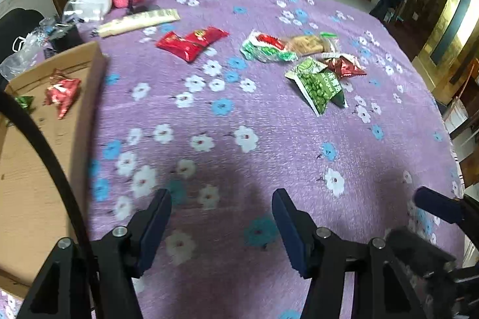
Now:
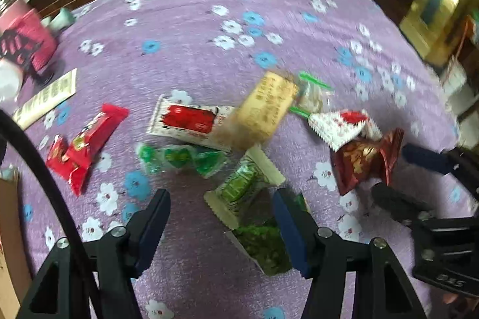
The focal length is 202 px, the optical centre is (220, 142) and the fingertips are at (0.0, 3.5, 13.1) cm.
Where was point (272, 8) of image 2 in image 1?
[312, 11]
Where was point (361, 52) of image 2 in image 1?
[366, 44]
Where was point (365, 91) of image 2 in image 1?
[366, 60]
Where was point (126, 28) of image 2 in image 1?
out of view
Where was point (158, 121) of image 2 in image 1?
[253, 38]
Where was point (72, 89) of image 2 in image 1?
[177, 16]
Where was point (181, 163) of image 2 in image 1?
[272, 54]
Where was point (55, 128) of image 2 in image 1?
[158, 34]
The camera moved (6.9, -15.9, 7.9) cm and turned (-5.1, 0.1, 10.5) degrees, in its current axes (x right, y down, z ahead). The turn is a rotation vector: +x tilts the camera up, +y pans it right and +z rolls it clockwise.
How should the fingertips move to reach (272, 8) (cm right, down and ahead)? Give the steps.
In image 1: (312, 11)
Lens distortion: too large to triangulate
Depth by eye ≈ 23.1 cm
Right of the camera ≈ 7.3 cm
Down from the camera ≈ -18.9 cm
Offset = (right, down, depth) − fingertips = (7.3, -18.9, 23.1) − (0.0, 3.5, 13.1) = (7.3, -22.4, 10.0) cm
Is that point where the fingertips would close? no
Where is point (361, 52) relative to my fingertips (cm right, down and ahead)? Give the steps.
In image 1: (366, 44)
Lens distortion: too large to triangulate
Depth by eye ≈ 19.3 cm
Right of the camera ≈ 18.1 cm
Down from the camera ≈ -11.7 cm
Offset = (right, down, depth) − fingertips = (18.1, -11.7, 19.3) − (0.0, 3.5, 13.1) = (18.1, -15.2, 6.2) cm
Is that point where the fingertips would close? no
